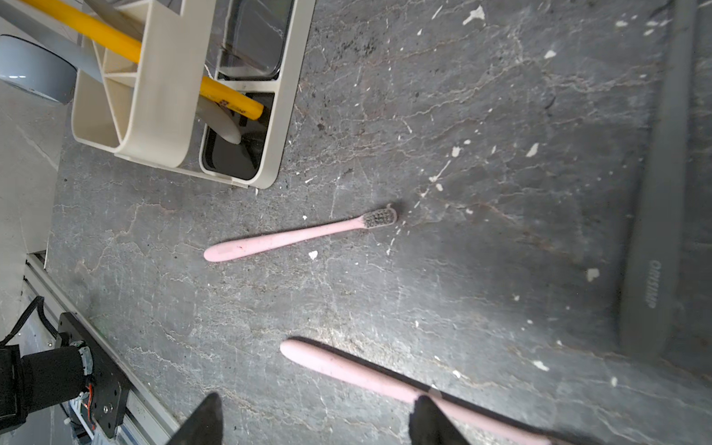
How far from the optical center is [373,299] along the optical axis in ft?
0.66

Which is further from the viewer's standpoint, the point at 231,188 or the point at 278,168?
the point at 231,188

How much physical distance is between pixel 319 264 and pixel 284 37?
0.16 meters

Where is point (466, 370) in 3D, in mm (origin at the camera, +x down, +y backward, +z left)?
(77, -175, -60)

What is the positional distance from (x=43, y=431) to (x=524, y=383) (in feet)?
2.21

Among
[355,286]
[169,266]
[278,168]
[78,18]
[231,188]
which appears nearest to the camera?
[78,18]

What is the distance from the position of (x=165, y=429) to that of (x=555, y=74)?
16.46 inches

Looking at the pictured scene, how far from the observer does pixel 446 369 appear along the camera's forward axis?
17.9 centimetres

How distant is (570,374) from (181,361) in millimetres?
311

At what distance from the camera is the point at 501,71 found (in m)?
0.18

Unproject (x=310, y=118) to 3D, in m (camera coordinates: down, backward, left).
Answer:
(-0.074, -0.233, 0.037)

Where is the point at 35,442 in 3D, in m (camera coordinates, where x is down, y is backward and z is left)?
(0.339, -0.431, 0.528)

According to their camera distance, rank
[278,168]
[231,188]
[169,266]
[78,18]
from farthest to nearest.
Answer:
[169,266] > [231,188] > [278,168] > [78,18]

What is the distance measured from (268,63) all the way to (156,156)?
0.11 m

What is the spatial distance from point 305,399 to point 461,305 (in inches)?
5.15

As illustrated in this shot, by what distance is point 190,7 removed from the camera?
5.95 inches

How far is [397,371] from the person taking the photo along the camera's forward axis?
0.628 ft

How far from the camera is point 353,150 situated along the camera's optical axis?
215mm

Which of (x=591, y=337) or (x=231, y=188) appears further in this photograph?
(x=231, y=188)

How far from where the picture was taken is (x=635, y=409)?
0.15 meters

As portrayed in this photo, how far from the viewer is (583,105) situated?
16.2 cm

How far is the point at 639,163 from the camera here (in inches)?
6.00

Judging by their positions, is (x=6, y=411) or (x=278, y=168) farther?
(x=6, y=411)
